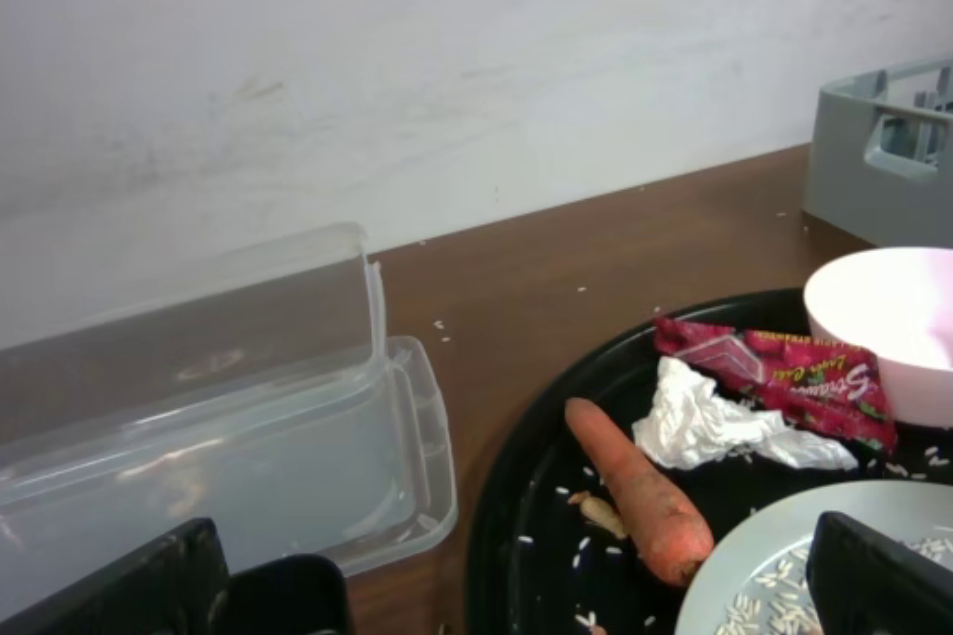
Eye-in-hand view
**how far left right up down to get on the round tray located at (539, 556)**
9 millimetres to the right / 140 millimetres down.

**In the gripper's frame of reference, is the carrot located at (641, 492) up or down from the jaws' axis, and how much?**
105 millimetres down.

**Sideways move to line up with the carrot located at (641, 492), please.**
53 millimetres to the right.

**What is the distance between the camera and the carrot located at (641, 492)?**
263 millimetres.

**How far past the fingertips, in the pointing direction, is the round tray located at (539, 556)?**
132 millimetres.

